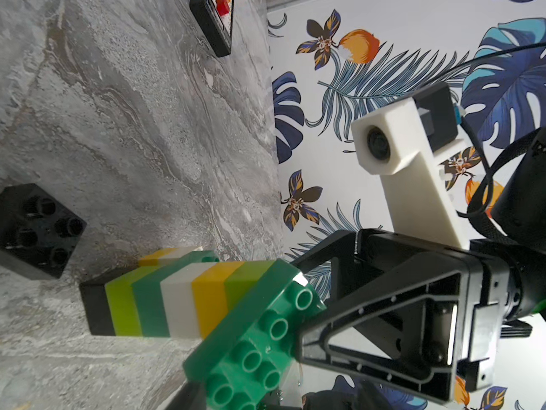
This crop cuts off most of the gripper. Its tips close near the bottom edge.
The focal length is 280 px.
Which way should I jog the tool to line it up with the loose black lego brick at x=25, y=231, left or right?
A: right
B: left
B
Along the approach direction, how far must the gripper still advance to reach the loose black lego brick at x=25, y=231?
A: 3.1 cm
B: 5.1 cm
B
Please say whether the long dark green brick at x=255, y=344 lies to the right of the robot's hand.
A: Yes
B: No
B
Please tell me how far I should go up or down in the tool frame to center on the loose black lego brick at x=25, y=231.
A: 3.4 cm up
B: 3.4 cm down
A
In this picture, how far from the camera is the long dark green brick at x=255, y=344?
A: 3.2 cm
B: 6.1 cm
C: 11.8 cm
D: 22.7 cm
C
